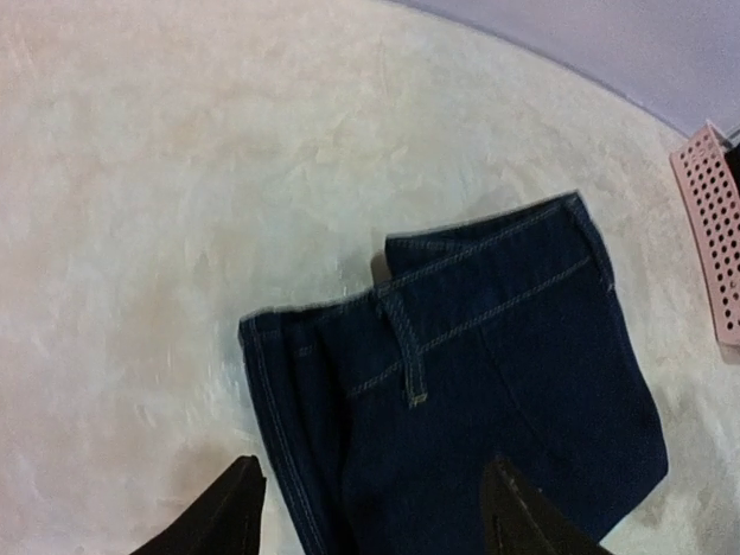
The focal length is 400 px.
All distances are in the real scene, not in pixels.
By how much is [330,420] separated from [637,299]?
0.978ft

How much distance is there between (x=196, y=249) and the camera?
213 millimetres

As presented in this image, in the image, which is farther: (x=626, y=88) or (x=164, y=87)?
(x=626, y=88)

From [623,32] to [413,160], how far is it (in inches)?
15.64

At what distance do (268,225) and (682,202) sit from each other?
510 millimetres

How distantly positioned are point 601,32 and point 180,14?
490 millimetres

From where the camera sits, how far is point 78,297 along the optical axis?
182 mm

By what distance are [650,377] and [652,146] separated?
33.3 centimetres

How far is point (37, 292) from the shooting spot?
0.174 metres

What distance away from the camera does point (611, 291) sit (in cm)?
22.2

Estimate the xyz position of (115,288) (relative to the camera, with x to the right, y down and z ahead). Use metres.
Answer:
(-0.139, 0.007, 0.191)

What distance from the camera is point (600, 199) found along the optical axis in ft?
1.129

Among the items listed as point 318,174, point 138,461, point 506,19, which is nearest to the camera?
point 138,461

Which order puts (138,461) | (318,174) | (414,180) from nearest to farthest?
(138,461), (318,174), (414,180)

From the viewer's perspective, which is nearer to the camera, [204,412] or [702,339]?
[204,412]

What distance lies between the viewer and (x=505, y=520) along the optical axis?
0.075 m

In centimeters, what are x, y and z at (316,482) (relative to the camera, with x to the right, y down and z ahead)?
(-2.6, 9.8, 17.5)

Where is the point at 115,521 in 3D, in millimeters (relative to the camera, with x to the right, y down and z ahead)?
(-128, 124, 150)

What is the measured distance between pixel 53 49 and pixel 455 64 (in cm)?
36.6

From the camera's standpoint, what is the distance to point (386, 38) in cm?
32.9

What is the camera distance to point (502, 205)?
11.62 inches

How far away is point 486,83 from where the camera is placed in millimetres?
350

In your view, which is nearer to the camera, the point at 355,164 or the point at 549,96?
the point at 355,164
